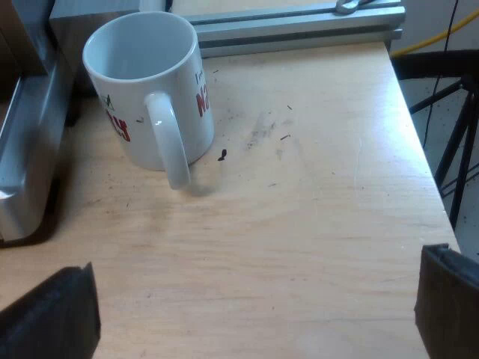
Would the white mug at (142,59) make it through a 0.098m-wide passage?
yes
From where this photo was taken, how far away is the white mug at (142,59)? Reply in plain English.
In this image, the depth of the white mug at (142,59) is roughly 37.2cm.
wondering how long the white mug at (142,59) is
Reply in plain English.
At full length, the white mug at (142,59) measures close to 12.2cm.
